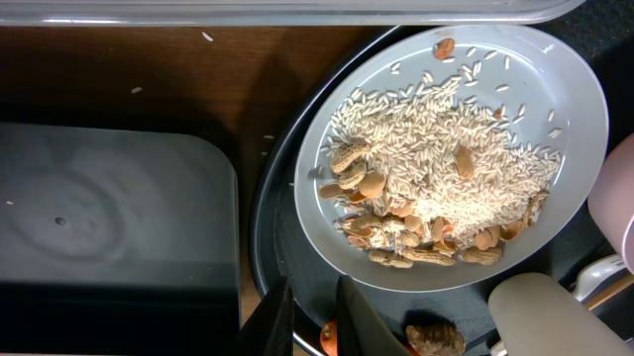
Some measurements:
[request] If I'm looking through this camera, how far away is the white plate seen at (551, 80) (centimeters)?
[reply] About 17.9 centimetres.
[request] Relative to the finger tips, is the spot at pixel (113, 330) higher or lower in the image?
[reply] Lower.
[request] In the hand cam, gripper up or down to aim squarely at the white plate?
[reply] Up.
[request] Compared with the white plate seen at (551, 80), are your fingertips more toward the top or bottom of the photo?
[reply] Bottom.
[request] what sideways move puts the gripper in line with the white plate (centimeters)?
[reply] 13.2 centimetres to the right.
